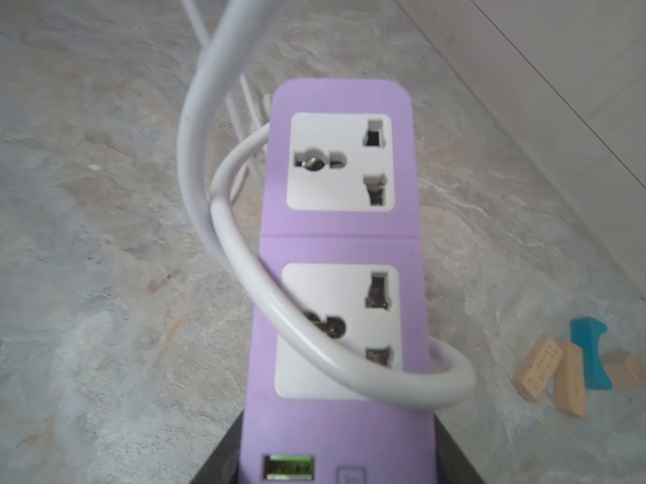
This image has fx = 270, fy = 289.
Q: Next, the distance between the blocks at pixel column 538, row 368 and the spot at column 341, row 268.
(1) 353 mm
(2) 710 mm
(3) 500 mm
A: (1)
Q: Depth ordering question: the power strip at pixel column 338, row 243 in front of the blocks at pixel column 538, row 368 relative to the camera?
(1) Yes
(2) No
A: (1)
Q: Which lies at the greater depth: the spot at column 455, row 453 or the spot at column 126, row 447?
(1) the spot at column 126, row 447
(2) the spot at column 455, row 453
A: (1)
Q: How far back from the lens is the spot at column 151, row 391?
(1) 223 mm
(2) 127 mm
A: (1)
